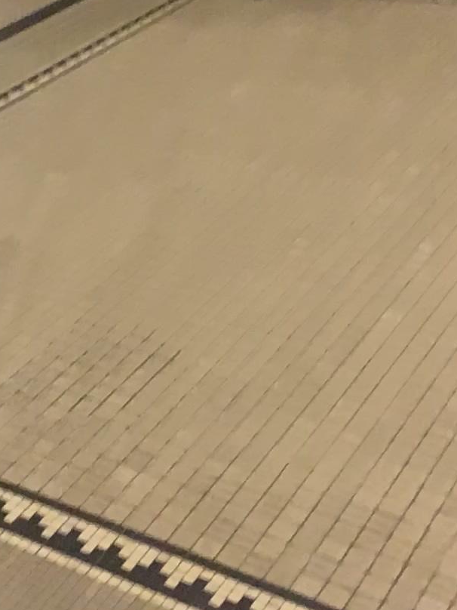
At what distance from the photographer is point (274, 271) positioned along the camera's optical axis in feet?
8.98

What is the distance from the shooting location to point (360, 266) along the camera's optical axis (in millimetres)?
2734

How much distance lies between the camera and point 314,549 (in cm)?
196

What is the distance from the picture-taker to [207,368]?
2.42 metres

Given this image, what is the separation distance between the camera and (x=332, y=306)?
102 inches

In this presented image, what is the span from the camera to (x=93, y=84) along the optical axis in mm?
3872

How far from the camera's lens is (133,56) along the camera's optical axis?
4.09 metres

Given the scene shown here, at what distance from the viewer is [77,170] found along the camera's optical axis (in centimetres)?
330

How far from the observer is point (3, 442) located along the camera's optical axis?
2.25 meters

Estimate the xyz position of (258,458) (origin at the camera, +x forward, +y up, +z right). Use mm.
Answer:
(2168, -269, 51)
